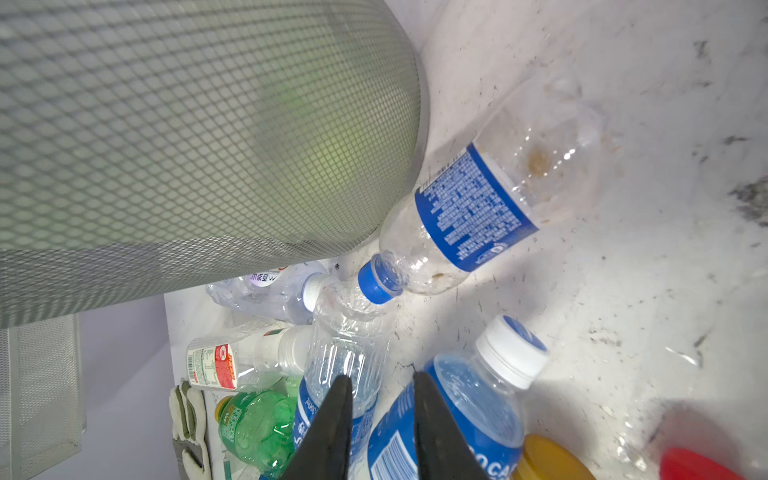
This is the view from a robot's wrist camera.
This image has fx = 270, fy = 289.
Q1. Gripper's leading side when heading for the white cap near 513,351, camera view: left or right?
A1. right

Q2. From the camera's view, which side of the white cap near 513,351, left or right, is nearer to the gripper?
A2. left

